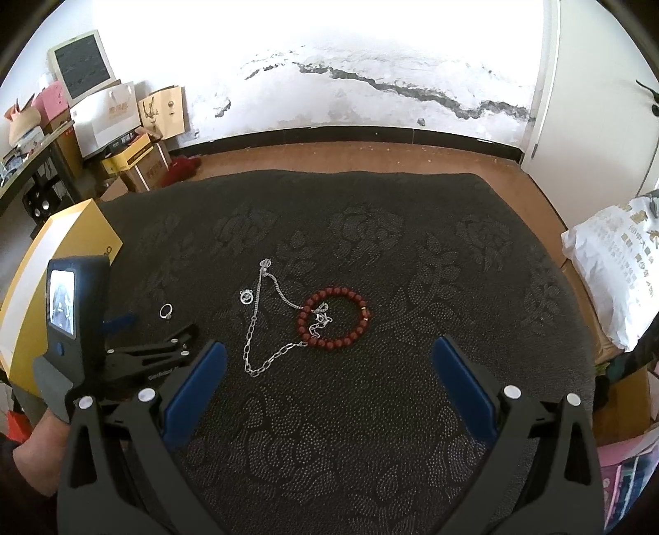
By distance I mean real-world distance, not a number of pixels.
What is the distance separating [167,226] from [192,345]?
232 mm

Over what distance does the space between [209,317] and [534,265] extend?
1.326 ft

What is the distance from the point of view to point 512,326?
211 millimetres

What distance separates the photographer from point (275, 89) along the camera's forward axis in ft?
3.829

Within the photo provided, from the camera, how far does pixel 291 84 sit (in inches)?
44.95

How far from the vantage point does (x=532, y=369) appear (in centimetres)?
17.9

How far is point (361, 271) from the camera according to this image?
0.268 metres

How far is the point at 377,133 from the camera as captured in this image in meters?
1.356

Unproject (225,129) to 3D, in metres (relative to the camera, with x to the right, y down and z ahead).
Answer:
(-0.689, -0.921, 1.365)

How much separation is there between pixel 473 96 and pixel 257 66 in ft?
4.145

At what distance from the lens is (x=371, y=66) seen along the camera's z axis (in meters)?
1.031

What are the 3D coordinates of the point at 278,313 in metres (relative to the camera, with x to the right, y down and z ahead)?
(-0.052, 0.043, 0.243)

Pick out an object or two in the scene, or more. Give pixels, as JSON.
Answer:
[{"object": "chain", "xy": [252, 327]}, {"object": "bracelet", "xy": [334, 313]}, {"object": "white sack", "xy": [614, 264]}]

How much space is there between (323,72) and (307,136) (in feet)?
1.424

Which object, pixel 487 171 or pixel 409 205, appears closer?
pixel 409 205

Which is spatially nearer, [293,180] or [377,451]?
[377,451]

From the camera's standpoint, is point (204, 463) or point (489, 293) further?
point (489, 293)

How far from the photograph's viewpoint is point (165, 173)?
4.261 ft
